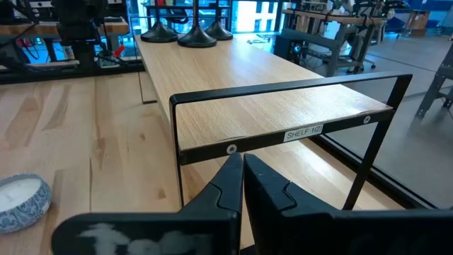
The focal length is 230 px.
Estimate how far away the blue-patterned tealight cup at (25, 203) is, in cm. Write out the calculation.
Physical size ≈ 6.1 cm
Opposite edges: (25, 173), (25, 227)
Size in pixels = 227 − 173 = 54 px
Distance = focal length × physical size / size in pixels = 230 × 6.1 / 54 = 26.0 cm
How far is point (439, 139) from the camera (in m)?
1.96
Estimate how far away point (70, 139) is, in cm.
39.4
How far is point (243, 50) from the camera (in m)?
0.37
